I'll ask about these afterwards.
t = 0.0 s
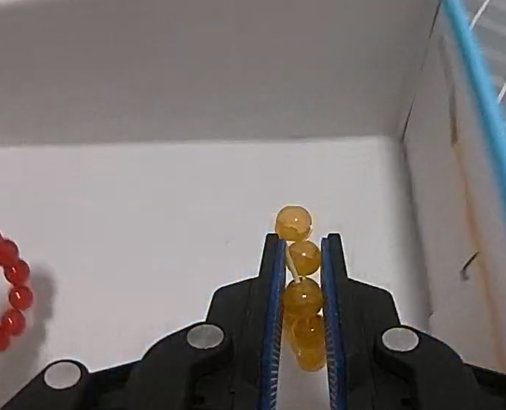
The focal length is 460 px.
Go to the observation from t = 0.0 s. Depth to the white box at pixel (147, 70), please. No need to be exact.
about 23 centimetres
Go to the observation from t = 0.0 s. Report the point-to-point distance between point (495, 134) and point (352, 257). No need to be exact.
about 12 centimetres
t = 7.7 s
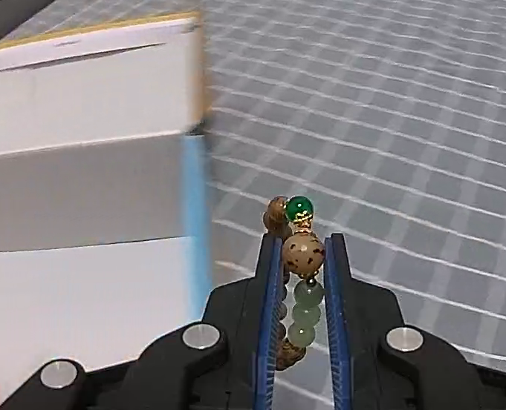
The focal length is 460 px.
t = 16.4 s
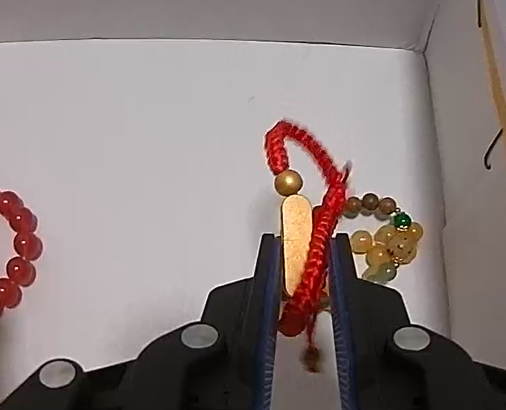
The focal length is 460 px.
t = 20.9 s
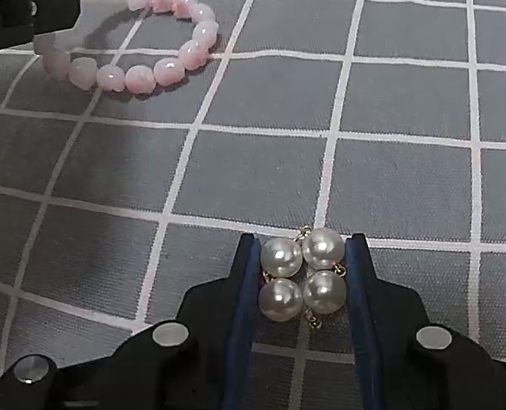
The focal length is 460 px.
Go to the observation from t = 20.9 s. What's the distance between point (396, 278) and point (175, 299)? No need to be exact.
about 7 centimetres
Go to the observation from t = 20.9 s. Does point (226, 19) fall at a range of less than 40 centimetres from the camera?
yes
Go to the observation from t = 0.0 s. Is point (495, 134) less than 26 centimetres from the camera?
yes
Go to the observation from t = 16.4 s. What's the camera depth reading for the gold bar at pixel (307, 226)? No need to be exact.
about 12 centimetres
